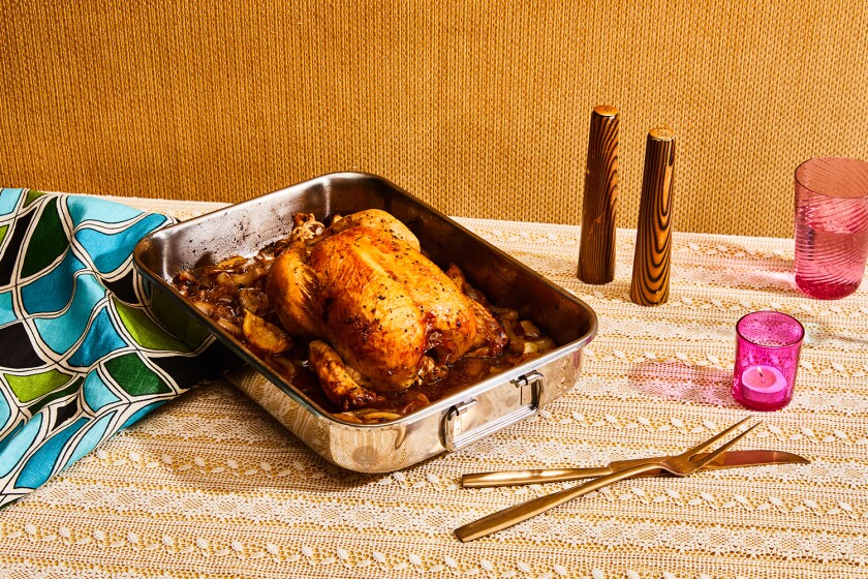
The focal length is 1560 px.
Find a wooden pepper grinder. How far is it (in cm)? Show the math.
Location: (655, 219)
Edges: (649, 304), (661, 126)
Apparent span = √((661 − 649)² + (304 − 126)²) = 178 px
Actual span ≈ 14.5 cm
Distance from the camera = focal length × actual span / apparent span = 1560 × 14.5 / 178 = 127.1 cm
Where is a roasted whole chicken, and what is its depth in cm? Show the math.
Location: (375, 307)
Edges: (276, 257), (497, 355)
Apparent span = √((497 − 276)² + (355 − 257)²) = 242 px
Actual span ≈ 17.9 cm
Distance from the camera = focal length × actual span / apparent span = 1560 × 17.9 / 242 = 115.4 cm
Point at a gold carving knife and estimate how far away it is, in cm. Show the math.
Location: (619, 465)
Edges: (461, 481), (805, 459)
Apparent span = √((805 − 461)² + (481 − 459)²) = 345 px
Actual span ≈ 24.7 cm
Distance from the camera = focal length × actual span / apparent span = 1560 × 24.7 / 345 = 111.7 cm
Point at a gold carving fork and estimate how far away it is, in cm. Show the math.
Location: (570, 493)
Edges: (457, 535), (758, 423)
Apparent span = √((758 − 457)² + (535 − 423)²) = 321 px
Actual span ≈ 22.5 cm
Distance from the camera = focal length × actual span / apparent span = 1560 × 22.5 / 321 = 109.3 cm
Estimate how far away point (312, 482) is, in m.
1.125
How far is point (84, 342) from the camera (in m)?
1.224
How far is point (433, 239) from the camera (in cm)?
131.0
